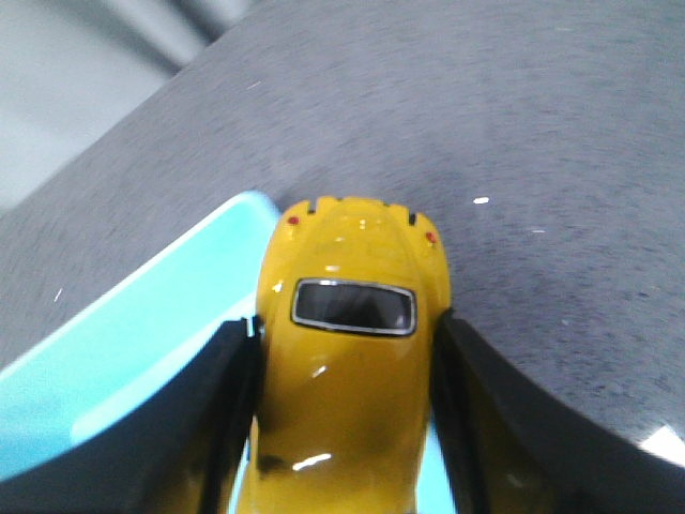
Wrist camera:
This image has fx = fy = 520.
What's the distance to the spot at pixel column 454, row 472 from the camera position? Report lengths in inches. 4.0 in.
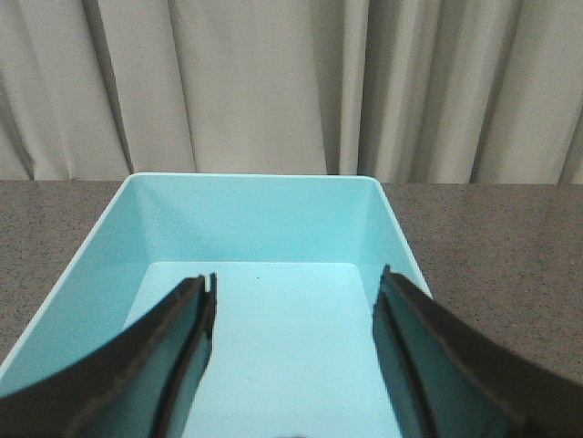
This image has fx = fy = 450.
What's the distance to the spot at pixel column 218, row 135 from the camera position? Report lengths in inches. 24.8 in.
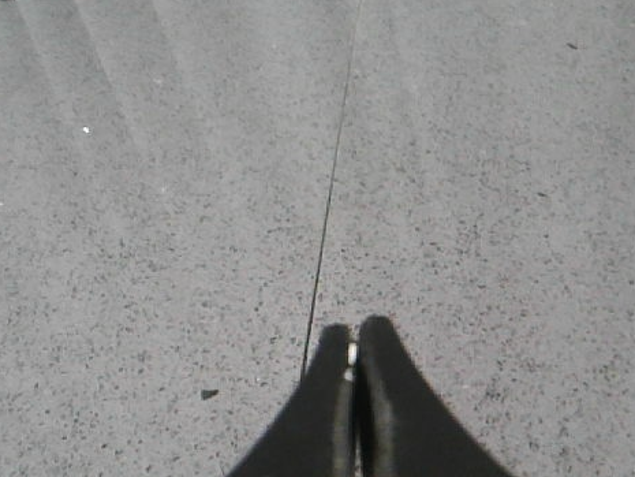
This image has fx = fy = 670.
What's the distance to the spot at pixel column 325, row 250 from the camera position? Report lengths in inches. 14.5 in.
